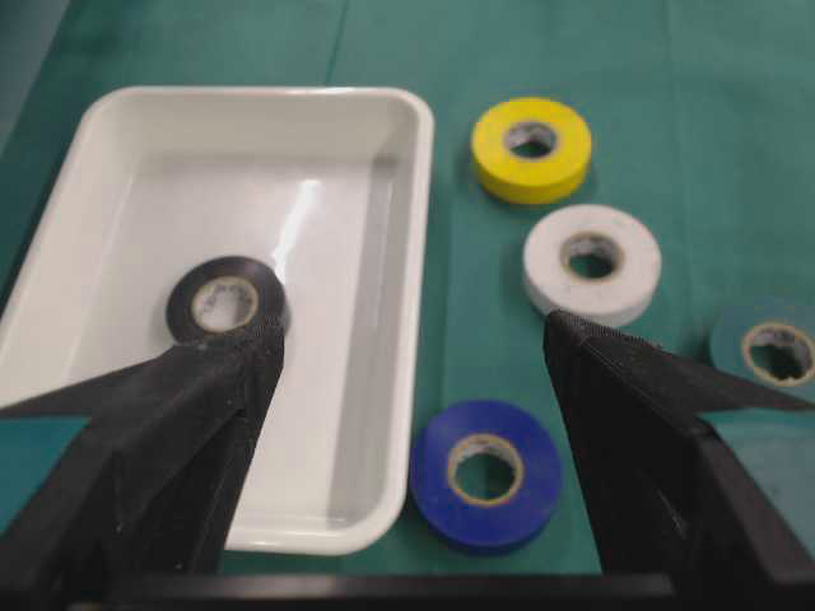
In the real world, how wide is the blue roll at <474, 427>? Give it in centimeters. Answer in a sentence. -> Side to side, the width of the blue roll at <474, 427> is about 8 centimeters.
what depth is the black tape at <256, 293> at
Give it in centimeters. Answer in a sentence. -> The black tape at <256, 293> sits 46 centimeters from the camera.
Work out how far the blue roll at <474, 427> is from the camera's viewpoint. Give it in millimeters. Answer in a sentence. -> The blue roll at <474, 427> is at a depth of 411 millimeters.
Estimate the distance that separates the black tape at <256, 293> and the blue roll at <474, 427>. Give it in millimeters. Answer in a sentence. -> Going straight from the black tape at <256, 293> to the blue roll at <474, 427> covers 145 millimeters.
